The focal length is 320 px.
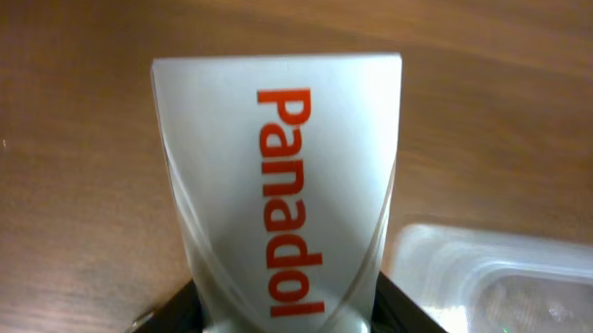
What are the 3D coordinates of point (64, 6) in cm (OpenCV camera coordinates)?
(-16.5, -11.4, 22.3)

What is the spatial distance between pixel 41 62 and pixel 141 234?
14.3 cm

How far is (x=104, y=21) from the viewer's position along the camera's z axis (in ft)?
0.739

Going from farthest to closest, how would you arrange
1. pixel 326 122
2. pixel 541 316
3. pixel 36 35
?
pixel 541 316, pixel 36 35, pixel 326 122

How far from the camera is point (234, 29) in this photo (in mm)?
233

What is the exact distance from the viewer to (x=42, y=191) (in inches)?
9.03

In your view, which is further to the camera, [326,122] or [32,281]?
[32,281]

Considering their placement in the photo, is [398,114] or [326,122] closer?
[326,122]

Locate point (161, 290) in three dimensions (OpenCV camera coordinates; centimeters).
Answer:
(-10.3, 9.5, 24.0)

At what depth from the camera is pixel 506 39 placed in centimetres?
24.6

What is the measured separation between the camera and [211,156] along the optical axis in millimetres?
63

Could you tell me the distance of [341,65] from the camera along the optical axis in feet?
0.205

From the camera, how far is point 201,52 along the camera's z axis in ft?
0.761

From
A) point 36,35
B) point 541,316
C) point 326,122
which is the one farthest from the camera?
point 541,316

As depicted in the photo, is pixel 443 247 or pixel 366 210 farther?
pixel 443 247

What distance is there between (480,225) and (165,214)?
0.247 metres

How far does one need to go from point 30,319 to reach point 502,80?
0.405m

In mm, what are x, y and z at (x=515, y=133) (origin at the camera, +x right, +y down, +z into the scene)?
(174, -26, 251)

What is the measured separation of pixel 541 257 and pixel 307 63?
0.297m

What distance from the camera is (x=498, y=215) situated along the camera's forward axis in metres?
0.255

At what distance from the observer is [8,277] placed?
0.231 meters

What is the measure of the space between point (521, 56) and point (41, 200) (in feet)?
1.249

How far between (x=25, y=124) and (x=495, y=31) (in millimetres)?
359
